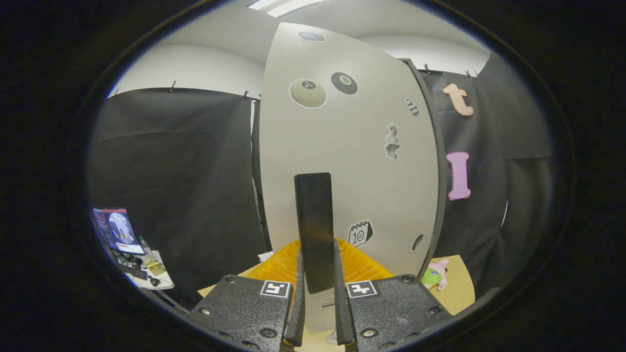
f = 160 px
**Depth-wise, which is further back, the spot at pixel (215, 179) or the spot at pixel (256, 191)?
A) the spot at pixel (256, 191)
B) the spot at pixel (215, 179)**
A) the spot at pixel (256, 191)

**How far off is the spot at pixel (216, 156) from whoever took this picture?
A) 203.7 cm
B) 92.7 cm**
B) 92.7 cm

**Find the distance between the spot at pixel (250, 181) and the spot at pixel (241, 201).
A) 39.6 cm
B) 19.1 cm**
B) 19.1 cm

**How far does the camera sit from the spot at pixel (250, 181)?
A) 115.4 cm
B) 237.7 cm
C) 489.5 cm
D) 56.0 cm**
A) 115.4 cm

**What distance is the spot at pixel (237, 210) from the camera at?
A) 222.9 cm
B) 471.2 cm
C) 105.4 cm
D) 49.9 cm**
C) 105.4 cm

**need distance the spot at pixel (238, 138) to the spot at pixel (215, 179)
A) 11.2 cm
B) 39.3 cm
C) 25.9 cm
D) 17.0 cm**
B) 39.3 cm

